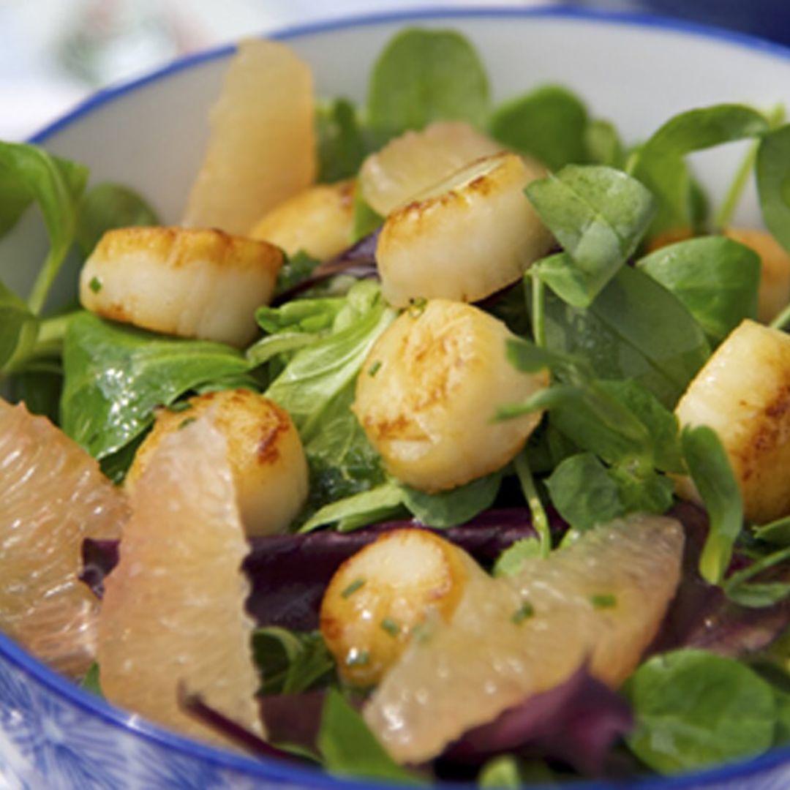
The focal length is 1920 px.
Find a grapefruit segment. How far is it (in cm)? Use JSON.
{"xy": [181, 592], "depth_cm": 32.1}
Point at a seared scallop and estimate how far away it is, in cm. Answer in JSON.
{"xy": [181, 281], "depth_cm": 38.4}
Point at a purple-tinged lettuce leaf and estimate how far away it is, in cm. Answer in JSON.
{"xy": [322, 555], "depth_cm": 35.1}
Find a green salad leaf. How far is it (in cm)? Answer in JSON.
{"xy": [130, 379], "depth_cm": 38.9}
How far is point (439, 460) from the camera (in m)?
0.342
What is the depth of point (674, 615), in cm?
33.6
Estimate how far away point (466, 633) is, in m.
0.309
